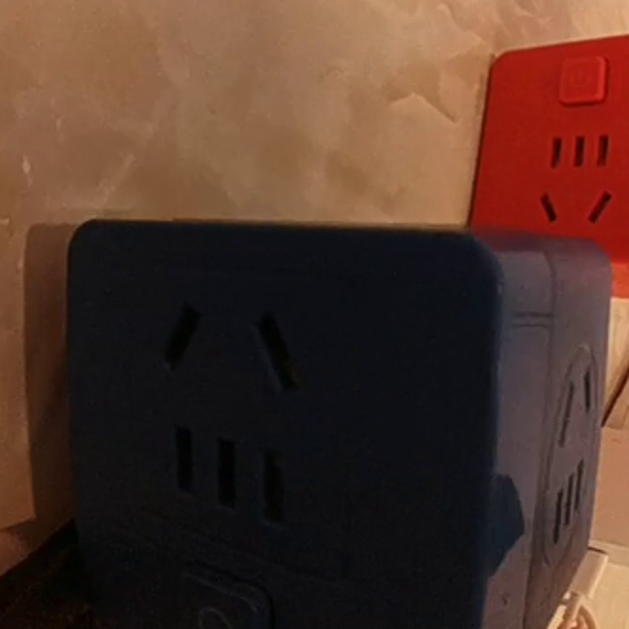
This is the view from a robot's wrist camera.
Query: Assuming identical actual sizes, which would cover more pixels: the red cube adapter located at (612, 144) or the dark blue cube adapter located at (339, 424)?
Result: The dark blue cube adapter
Query: With the camera turned upside down around its lens axis, which side of the red cube adapter located at (612, 144) would the dark blue cube adapter located at (339, 424) be on, right or left?
Result: Right
Query: If the two objects switched spots, which would shift right in the camera's view, the red cube adapter located at (612, 144) or the dark blue cube adapter located at (339, 424)?
Result: The dark blue cube adapter
